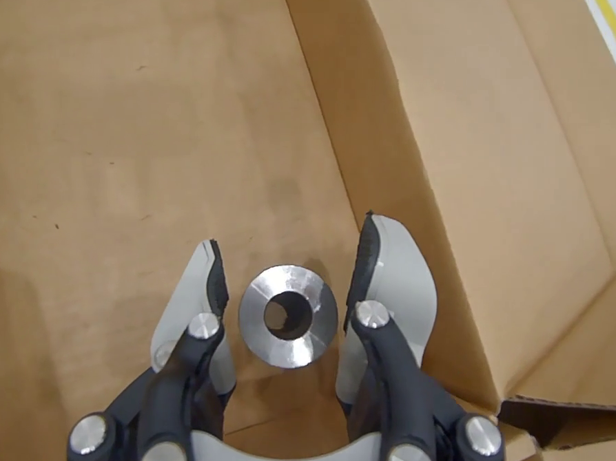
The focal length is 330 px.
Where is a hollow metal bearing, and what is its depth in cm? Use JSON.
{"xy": [286, 349], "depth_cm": 12.0}
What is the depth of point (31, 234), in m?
0.162
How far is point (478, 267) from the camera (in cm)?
12.6
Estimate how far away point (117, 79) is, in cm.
18.0
